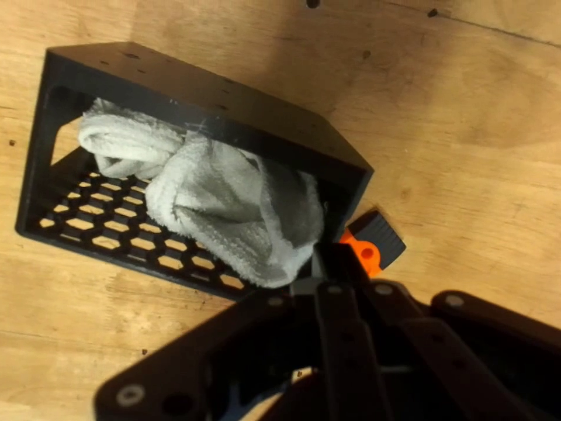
Input: Depth estimate for pixel (71, 324), please.
Output: 35.2 cm
Input: depth of pixel (457, 264)
Output: 35.9 cm
Input: Which one is closer up, pixel (281, 152) or pixel (6, 55)?
Output: pixel (281, 152)
Input: Report the depth value at pixel (183, 53).
Output: 27.9 cm
Input: Which sits further from the lens, pixel (62, 81) or pixel (35, 390)?
Output: pixel (35, 390)
